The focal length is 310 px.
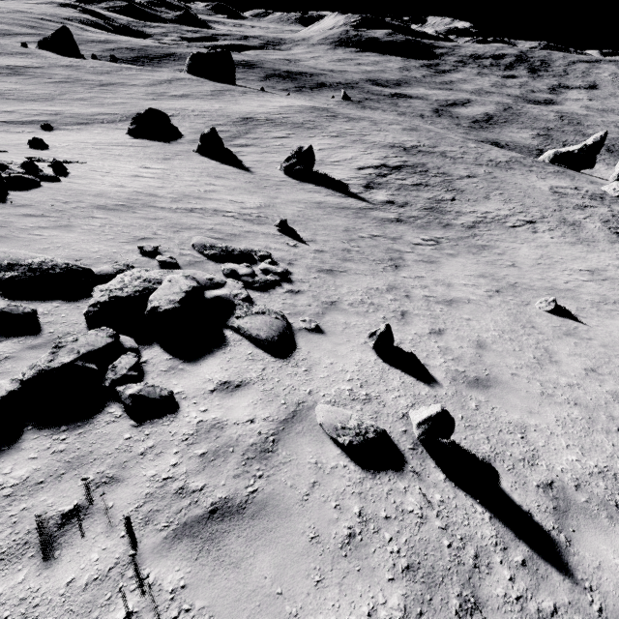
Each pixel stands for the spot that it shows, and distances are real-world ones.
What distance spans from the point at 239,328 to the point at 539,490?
579 cm

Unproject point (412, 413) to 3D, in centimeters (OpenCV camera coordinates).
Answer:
(173, 174, 519)

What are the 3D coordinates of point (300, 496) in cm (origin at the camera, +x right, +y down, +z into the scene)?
(-11, 226, 374)

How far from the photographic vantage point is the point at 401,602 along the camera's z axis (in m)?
3.11

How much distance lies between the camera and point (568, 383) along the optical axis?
7547 mm

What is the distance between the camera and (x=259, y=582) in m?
2.95

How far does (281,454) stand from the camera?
4156 millimetres

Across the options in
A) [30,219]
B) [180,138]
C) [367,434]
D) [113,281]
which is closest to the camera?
[367,434]

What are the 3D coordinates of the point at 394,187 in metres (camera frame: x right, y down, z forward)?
(6.90, -9.98, 25.23)

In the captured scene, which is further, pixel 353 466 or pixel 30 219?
pixel 30 219

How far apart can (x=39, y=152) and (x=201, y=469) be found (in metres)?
26.7

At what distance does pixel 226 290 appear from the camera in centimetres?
738

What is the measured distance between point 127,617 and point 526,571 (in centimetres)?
428

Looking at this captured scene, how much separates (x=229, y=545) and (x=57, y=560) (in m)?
1.51

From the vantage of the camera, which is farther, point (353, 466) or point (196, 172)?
point (196, 172)

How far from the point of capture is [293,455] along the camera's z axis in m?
4.19

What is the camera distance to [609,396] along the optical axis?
24.3ft

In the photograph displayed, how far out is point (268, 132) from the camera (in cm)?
3691

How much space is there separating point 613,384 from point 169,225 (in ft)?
46.3

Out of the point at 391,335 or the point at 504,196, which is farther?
the point at 504,196

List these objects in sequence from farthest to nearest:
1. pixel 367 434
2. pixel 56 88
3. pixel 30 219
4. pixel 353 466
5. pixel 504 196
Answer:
pixel 56 88 > pixel 504 196 > pixel 30 219 > pixel 367 434 > pixel 353 466

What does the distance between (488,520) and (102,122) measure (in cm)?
4913

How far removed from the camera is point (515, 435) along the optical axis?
223 inches
